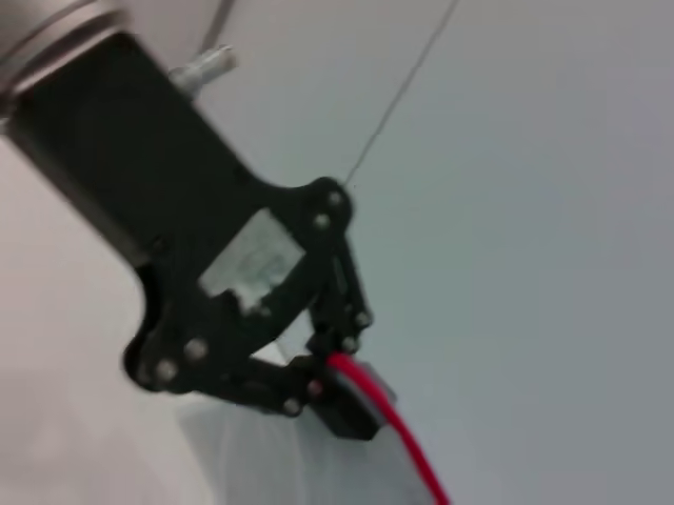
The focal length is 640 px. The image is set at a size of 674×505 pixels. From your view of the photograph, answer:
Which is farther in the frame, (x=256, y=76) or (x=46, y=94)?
(x=256, y=76)

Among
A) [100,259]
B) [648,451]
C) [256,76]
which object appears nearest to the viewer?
[648,451]

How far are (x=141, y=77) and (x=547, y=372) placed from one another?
1.141ft

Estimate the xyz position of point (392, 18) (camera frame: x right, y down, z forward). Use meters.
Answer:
(0.049, -0.241, 0.654)

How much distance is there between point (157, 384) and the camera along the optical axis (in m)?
0.173

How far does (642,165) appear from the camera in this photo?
41.9 centimetres

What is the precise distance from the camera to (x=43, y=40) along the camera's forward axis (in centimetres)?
16.2

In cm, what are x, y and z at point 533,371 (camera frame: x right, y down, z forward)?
(13.1, 8.2, 44.3)

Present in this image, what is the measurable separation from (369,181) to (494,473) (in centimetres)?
30.5

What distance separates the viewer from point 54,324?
0.466 m

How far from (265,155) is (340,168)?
164mm

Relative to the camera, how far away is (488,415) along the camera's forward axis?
1.526 ft

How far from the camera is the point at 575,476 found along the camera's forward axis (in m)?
0.401

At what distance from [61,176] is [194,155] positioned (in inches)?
1.39

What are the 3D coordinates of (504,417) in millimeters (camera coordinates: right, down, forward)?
(114, 116, 453)

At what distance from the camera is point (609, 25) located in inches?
18.19

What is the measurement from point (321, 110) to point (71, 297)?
355 millimetres

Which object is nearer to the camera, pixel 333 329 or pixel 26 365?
pixel 333 329

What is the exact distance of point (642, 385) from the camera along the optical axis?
38.2 centimetres

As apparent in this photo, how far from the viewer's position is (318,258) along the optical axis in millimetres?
201

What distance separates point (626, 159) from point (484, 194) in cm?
11.6

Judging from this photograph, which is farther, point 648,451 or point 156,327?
point 648,451

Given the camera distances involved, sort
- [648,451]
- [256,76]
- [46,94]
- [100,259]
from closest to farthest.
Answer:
1. [46,94]
2. [648,451]
3. [100,259]
4. [256,76]
